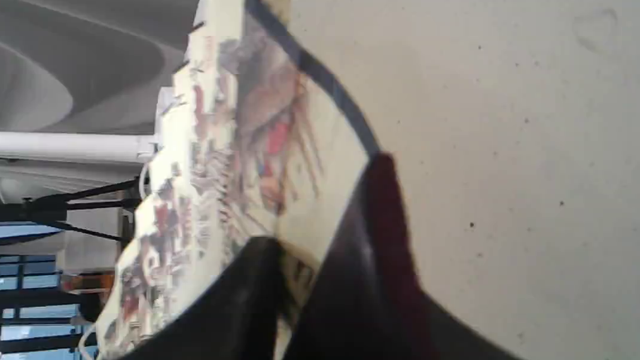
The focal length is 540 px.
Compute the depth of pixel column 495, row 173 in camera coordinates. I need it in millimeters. 138 mm.
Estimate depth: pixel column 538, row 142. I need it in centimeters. 12.6 cm.
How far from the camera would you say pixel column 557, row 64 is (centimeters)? 12.1 cm.
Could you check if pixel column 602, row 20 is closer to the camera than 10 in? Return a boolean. True
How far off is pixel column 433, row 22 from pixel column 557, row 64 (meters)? 0.052 m.
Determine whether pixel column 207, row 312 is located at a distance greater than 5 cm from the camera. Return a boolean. True
